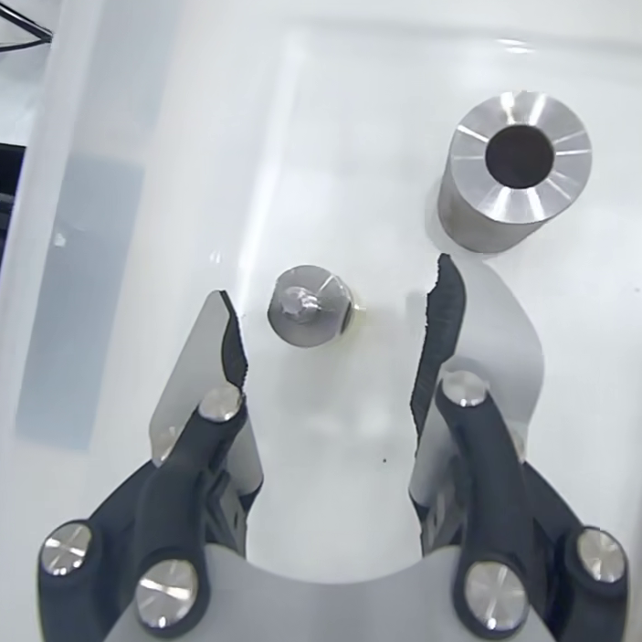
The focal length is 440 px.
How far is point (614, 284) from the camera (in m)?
0.159
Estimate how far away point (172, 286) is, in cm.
18.5
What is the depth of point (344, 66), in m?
0.181
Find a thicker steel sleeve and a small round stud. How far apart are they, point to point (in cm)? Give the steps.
Thicker steel sleeve: at (517, 173), depth ≈ 12.0 cm
Small round stud: at (309, 305), depth ≈ 12.6 cm
Gap across the image ≈ 6.9 cm
Depth gap = 12.6 - 12.0 = 0.6 cm
Straight-line distance = √(gap across the image² + depth gap²) = √(6.9² + 0.6²) = 6.9 cm
